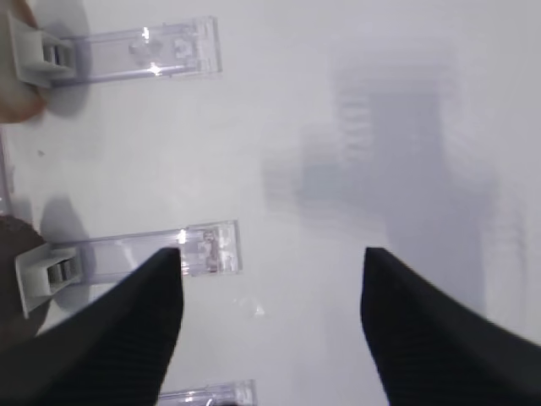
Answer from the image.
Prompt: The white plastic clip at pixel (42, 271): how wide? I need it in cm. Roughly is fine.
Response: 5

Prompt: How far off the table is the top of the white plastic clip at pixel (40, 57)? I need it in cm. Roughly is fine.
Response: 5

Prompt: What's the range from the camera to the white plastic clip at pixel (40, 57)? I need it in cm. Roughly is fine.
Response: 26

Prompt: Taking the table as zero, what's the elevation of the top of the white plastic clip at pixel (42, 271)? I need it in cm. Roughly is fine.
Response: 5

